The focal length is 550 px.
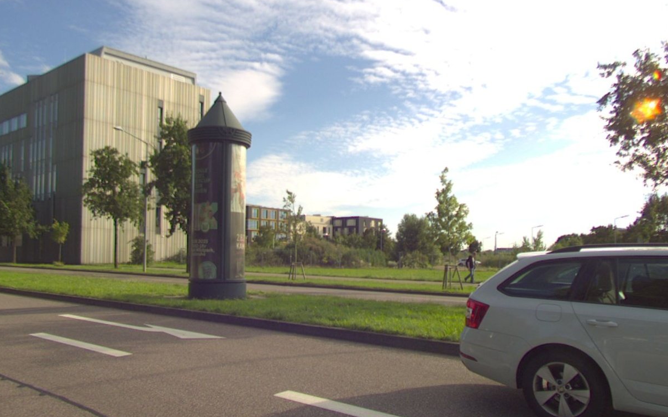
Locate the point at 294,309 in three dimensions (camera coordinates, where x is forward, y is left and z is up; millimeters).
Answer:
(11392, 831, -2044)

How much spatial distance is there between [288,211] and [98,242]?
1572 inches

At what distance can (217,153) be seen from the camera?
14034 mm

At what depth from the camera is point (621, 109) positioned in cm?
1977

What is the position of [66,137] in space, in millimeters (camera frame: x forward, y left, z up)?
(64360, 31808, 8173)

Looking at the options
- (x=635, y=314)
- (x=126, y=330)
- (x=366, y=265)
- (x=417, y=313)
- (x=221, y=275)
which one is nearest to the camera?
(x=635, y=314)

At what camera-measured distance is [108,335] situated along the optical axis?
9.22m

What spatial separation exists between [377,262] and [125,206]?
35.7 meters

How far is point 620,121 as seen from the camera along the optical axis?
19.4 m

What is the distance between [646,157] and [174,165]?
25.4 meters

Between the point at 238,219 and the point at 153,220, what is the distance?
2260 inches

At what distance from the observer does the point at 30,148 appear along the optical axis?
232 feet

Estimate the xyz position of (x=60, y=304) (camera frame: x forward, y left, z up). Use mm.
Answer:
(14742, 7567, -2556)

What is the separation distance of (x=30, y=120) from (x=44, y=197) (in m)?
11.5

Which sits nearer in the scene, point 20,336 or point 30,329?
point 20,336

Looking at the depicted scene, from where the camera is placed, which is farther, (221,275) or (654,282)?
(221,275)

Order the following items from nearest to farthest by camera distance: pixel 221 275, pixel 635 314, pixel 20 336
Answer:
pixel 635 314
pixel 20 336
pixel 221 275

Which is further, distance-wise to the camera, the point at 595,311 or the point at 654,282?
the point at 654,282

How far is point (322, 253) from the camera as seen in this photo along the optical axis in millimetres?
70711

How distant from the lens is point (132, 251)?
65337 millimetres

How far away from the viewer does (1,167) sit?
6429 cm

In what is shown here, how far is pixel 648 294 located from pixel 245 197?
36.6 ft

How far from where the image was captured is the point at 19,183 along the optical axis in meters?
64.7
